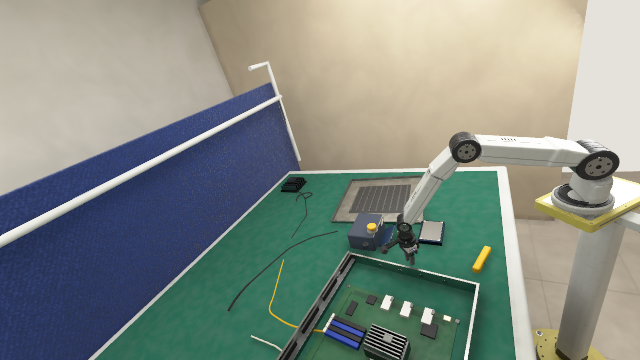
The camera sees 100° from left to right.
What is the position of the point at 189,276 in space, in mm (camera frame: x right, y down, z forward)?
(-709, 524, 1462)

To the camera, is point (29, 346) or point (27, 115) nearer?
point (29, 346)

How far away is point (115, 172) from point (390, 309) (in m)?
1.414

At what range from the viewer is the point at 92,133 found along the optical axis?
1.790 m

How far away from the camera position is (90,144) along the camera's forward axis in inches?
70.10

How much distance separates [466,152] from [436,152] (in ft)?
4.890

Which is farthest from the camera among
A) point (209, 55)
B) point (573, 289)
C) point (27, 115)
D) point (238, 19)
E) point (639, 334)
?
point (209, 55)

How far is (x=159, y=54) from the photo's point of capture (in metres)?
2.165

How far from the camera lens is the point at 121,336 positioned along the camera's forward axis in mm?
1217

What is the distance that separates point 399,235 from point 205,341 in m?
0.875

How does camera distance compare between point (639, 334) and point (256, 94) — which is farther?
point (256, 94)

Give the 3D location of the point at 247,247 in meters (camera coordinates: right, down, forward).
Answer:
(-0.418, 0.389, 1.552)

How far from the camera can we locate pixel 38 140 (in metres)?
1.571

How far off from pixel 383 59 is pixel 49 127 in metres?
2.198

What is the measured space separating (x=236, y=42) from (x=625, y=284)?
3.244 metres

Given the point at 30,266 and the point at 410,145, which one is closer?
the point at 30,266

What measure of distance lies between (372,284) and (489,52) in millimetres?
1610

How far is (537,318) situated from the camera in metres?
1.494

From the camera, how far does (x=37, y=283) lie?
3.606 feet

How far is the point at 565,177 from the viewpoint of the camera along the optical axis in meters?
2.435

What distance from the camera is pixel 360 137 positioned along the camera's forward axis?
2.405 meters

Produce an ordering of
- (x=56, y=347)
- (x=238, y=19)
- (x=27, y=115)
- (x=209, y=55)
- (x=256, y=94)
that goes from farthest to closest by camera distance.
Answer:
1. (x=209, y=55)
2. (x=238, y=19)
3. (x=256, y=94)
4. (x=27, y=115)
5. (x=56, y=347)

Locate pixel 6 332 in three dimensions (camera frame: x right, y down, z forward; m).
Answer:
(-1.196, 0.582, 1.027)
